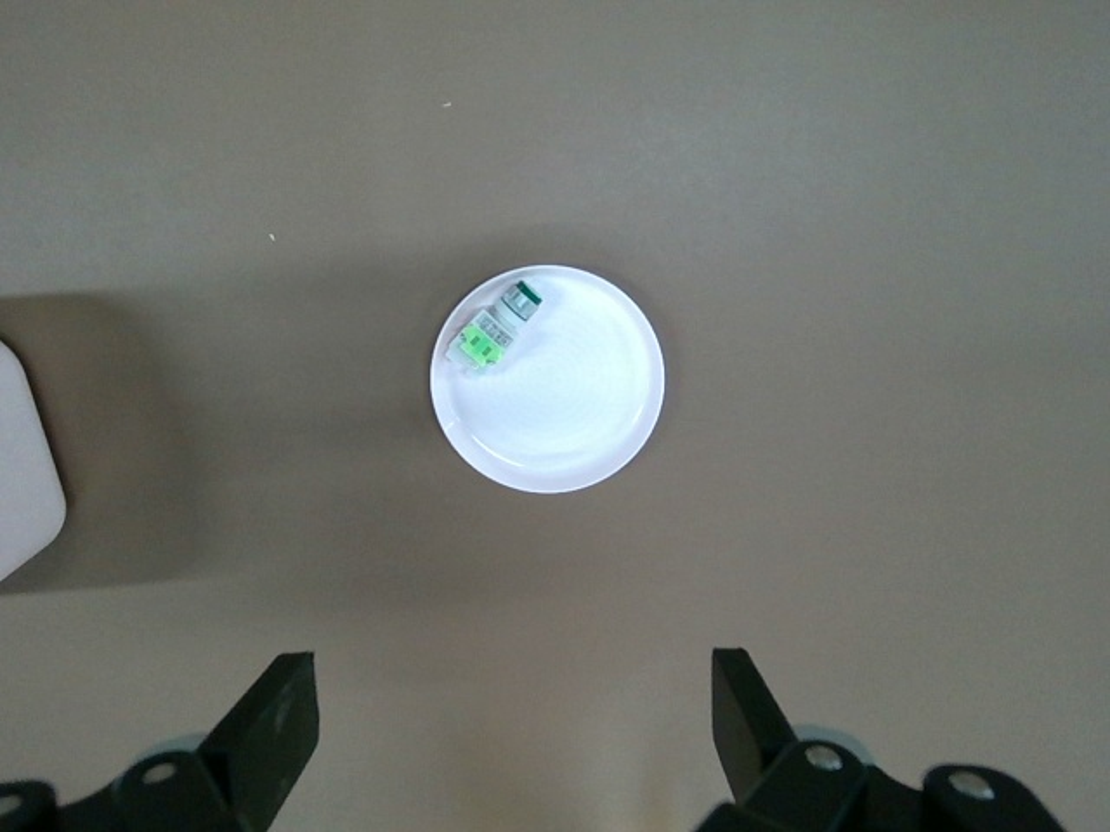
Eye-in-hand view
Planning a pinch grasp on the pink plate located at 571,418: how wide is it? Round it. Answer in a sentence.
The physical width of the pink plate located at 571,418 comes out to 7 inches.
How far from the pink plate located at 571,418 is the box located at 21,458? Round it. Answer in a sentence.
The 3D distance between the box located at 21,458 and the pink plate located at 571,418 comes to 17 inches.
Find the depth of the box located at 21,458. Round it. Answer in a sentence.
The box located at 21,458 is at a depth of 20 inches.
